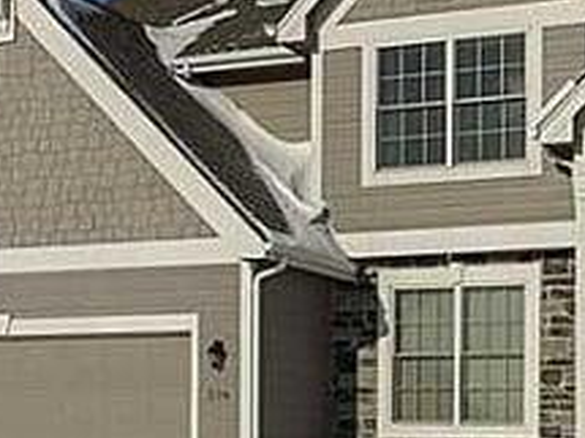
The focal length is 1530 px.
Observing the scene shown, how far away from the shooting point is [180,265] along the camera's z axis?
16.0 m

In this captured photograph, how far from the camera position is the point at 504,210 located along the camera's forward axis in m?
16.4

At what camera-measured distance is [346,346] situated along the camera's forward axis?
17.1 m

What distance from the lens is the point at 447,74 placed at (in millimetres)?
17018

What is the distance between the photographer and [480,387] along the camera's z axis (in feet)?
53.8

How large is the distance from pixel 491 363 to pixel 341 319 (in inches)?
72.4

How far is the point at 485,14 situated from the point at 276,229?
3.42 meters

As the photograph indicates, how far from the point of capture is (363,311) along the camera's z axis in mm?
17068

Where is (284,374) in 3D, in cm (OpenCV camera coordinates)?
(-9, 164, 1610)

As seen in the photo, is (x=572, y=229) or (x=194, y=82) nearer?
(x=572, y=229)

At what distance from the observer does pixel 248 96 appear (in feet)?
61.8

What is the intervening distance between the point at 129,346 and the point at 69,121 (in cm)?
255

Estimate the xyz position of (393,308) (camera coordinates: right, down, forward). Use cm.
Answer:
(112, 100, 1695)

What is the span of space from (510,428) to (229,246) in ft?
11.7

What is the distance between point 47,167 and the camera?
16776mm

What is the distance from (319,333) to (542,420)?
2.68 m

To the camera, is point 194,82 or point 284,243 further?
point 194,82

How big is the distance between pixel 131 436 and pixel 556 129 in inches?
217

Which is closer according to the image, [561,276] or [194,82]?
[561,276]

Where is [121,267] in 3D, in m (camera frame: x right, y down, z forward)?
(-1.82, 0.52, 16.29)

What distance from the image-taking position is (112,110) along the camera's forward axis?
16413 mm
